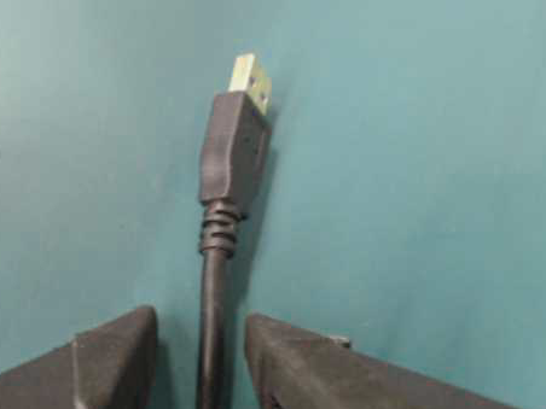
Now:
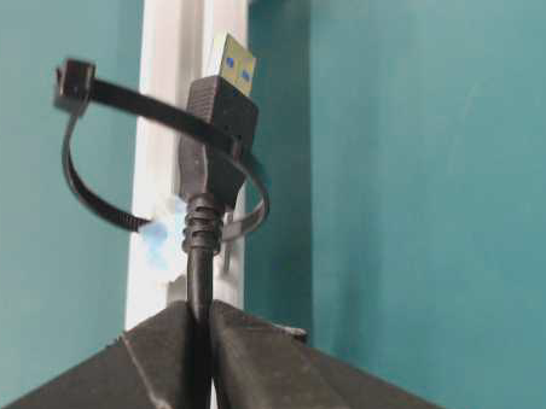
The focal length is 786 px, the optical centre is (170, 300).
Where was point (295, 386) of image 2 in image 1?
on the gripper
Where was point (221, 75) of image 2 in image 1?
moved
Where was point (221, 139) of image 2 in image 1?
moved
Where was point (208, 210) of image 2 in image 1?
moved
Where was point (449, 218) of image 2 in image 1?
out of view
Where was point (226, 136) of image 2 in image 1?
moved
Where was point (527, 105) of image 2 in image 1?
out of view
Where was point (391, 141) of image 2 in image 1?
out of view
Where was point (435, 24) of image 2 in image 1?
out of view
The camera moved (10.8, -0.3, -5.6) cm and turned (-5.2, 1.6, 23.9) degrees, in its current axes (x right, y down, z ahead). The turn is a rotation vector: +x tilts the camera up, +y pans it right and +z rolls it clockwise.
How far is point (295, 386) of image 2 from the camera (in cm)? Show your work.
Same point in image 1: it moves with the camera, so can't triangulate
Depth by eye ≈ 9.3 cm
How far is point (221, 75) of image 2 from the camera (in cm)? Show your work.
Same point in image 1: it moved, so can't triangulate
Depth by eye ≈ 16.7 cm
